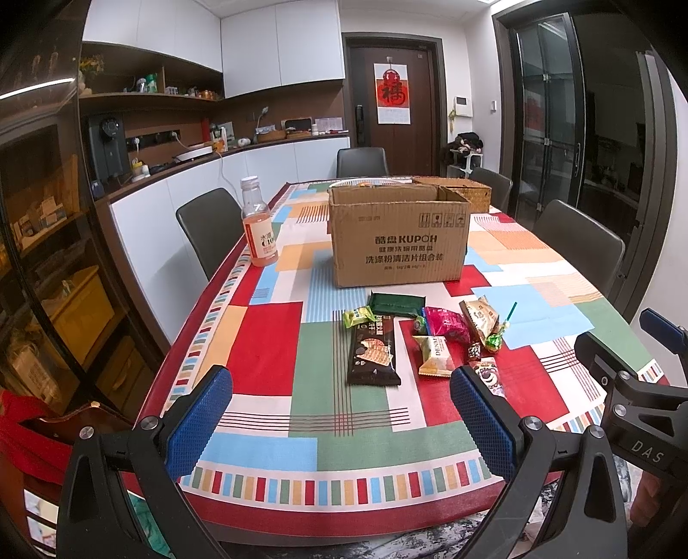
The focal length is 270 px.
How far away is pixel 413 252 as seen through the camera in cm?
42.4

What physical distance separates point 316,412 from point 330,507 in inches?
4.41

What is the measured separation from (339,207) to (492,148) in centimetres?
226.3

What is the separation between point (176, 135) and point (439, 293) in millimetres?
2105

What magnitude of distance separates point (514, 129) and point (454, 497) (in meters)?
2.383

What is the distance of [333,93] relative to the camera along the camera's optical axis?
6.278 ft

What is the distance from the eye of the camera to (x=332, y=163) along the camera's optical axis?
6.739ft

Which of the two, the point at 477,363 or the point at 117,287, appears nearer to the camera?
the point at 477,363

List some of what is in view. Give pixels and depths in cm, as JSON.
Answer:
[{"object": "black biscuit bar", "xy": [373, 352], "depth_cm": 32.3}, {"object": "pink drink bottle", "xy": [257, 224], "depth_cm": 51.8}, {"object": "pink packet", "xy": [445, 323], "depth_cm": 33.1}, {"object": "open cardboard box", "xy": [399, 239], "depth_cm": 41.1}, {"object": "small DENM pack", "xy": [434, 355], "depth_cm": 29.4}, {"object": "dark green packet", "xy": [396, 304], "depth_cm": 41.2}]

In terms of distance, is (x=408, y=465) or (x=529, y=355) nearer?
(x=408, y=465)

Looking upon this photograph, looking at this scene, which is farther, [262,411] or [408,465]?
[262,411]

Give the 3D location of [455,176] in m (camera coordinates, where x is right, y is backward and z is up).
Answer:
(1.121, -2.259, 1.140)

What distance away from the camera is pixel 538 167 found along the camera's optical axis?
1.405 m

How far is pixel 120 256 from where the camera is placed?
29.51 inches

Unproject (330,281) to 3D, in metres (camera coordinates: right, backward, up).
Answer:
(-0.020, -0.494, 0.021)

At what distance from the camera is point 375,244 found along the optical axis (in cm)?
41.6

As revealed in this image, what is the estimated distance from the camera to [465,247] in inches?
16.53

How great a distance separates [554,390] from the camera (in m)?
0.244
